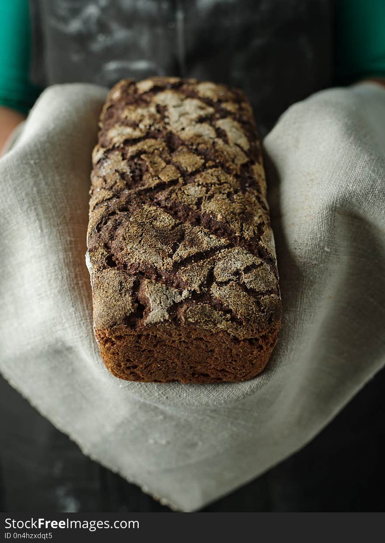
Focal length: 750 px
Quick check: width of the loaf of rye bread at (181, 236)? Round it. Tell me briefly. 11 cm
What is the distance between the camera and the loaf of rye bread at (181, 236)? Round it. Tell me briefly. About 45 cm from the camera.
